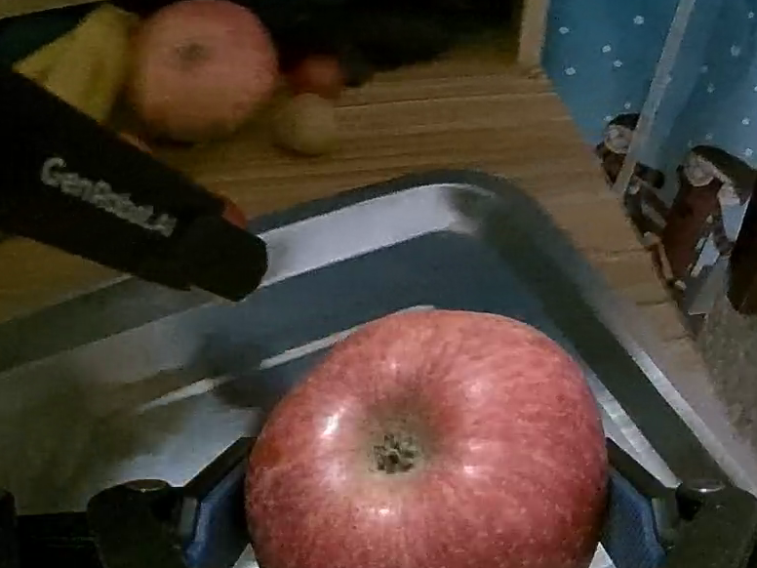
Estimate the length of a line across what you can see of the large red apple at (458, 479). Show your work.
Physical size: about 5.5 cm
Edges: (246, 479), (606, 479)
Size in the image = 606 - 246 = 360 px
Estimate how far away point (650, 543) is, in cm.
9.5
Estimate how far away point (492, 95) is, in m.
0.35
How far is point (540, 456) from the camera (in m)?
0.10
